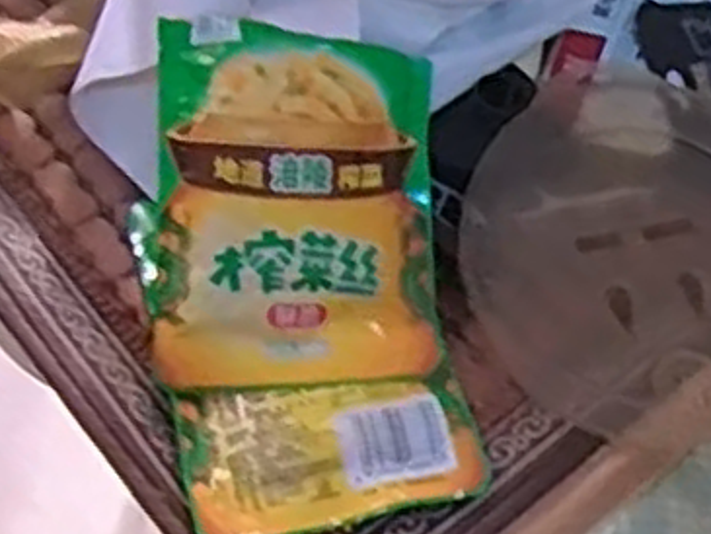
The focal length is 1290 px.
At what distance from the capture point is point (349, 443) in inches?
18.03

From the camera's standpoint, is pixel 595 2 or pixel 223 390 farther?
pixel 595 2

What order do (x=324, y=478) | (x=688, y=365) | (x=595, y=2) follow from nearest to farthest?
(x=324, y=478) < (x=688, y=365) < (x=595, y=2)

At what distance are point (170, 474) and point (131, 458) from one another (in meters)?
0.017

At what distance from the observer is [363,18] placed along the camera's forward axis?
0.509 metres

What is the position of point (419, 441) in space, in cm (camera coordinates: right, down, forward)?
(2.3, 6.3, 46.4)

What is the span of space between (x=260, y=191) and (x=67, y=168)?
0.351 feet

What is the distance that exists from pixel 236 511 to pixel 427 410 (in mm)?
79

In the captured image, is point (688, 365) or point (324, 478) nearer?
point (324, 478)

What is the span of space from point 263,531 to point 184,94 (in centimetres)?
16.4

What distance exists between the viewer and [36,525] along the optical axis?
935 millimetres

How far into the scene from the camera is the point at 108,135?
51.4 cm

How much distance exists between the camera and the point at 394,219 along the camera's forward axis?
48.9 cm

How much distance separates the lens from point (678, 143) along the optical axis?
0.538 meters

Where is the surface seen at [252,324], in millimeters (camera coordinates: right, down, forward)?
(-38, 21, 470)

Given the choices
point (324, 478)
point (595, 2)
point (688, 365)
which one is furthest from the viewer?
point (595, 2)

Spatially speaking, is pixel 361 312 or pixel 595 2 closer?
pixel 361 312

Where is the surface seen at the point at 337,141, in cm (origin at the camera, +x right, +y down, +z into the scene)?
(-0.7, -4.7, 48.9)

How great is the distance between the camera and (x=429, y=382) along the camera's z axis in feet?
1.568

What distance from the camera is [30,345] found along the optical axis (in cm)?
48.6

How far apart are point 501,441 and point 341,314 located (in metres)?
0.075

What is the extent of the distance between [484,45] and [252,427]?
0.191 m

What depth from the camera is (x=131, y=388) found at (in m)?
0.482
